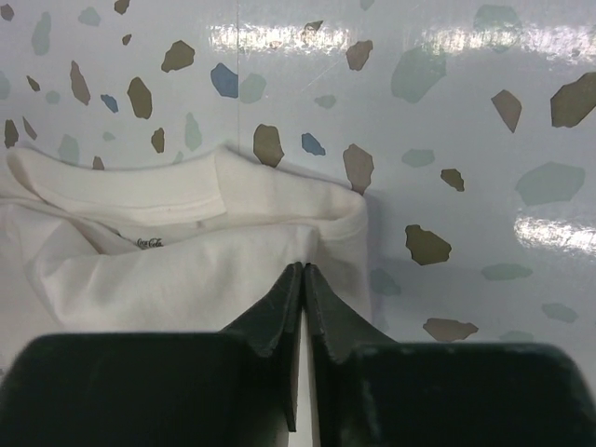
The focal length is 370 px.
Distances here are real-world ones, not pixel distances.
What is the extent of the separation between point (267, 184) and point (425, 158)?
64 millimetres

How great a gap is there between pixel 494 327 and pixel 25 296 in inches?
10.71

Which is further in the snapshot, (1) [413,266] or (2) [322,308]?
(1) [413,266]

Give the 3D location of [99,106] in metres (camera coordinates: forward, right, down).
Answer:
(0.186, -0.106, -0.063)

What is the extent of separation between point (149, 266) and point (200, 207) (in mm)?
36

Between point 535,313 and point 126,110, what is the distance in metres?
0.203

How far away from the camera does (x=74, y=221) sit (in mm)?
212

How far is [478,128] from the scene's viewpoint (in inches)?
4.91

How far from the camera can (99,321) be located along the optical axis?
15.9 centimetres

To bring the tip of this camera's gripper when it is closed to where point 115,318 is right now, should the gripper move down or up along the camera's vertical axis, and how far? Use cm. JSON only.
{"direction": "down", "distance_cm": 2.1}

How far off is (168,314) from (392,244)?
0.102 m

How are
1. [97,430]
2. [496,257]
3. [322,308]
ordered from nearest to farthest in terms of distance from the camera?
[97,430]
[322,308]
[496,257]

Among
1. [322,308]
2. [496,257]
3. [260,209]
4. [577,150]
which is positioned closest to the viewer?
[322,308]

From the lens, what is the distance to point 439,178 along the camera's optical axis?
0.443 ft

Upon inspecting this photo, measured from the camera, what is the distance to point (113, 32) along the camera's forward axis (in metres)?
0.168

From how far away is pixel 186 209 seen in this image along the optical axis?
7.15 inches

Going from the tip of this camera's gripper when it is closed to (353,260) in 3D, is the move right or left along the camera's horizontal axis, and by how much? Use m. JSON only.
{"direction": "right", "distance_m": 0.021}

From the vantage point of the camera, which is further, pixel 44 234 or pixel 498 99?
pixel 44 234

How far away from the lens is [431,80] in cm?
12.5

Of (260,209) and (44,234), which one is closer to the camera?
(260,209)

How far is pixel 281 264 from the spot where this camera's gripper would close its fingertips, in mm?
10

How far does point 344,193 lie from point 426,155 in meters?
0.034

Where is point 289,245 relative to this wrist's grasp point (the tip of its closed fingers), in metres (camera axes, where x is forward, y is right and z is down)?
(0.000, -0.005, -0.011)

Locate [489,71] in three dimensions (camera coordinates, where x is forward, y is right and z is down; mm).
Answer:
(118, 60, -51)

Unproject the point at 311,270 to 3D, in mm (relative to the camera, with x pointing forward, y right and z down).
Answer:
(133, 2, 15)

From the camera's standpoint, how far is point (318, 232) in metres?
0.147

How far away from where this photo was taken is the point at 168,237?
19.3 cm
